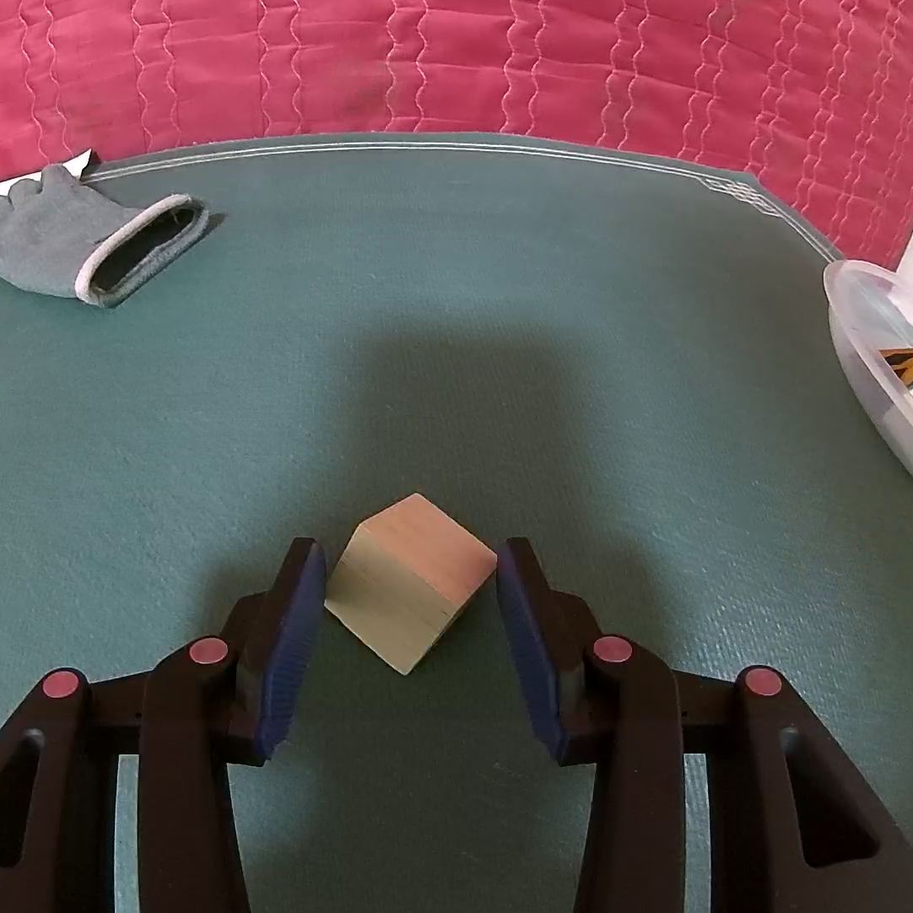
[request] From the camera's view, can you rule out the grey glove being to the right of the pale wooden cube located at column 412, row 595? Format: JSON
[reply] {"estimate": "yes"}
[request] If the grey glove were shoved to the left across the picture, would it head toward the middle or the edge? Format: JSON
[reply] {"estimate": "the edge"}
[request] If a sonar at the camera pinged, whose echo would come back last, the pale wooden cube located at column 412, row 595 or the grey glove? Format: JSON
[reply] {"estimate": "the grey glove"}
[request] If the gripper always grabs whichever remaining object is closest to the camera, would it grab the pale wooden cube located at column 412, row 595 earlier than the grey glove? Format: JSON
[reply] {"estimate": "yes"}
